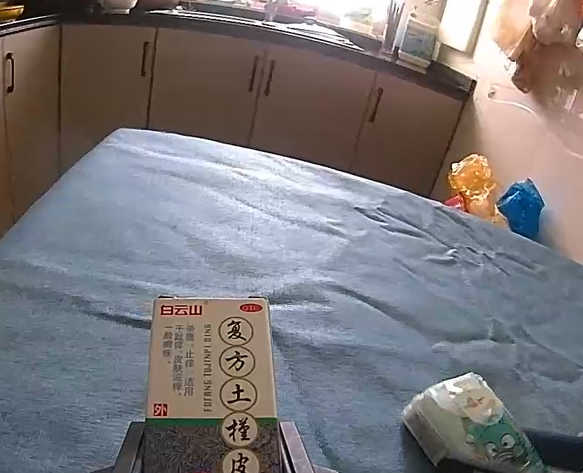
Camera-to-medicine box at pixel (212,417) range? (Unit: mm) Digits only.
101
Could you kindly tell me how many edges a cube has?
A cube has twelve edges.
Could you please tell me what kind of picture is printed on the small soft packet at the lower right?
A cartoon animal face
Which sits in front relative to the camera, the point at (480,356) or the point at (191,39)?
point at (480,356)
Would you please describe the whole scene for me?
A large surface covered with a wrinkled blue cloth fills most of the view, with a box bearing Chinese writing held at the bottom and a small printed packet to its right. Behind it are pale kitchen cabinets with a dark countertop under a bright window. Yellow and blue plastic bags sit by the wall on the right.
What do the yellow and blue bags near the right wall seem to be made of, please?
Thin plastic
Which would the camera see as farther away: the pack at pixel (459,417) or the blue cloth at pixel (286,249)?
blue cloth
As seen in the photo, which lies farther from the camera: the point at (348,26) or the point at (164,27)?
point at (348,26)
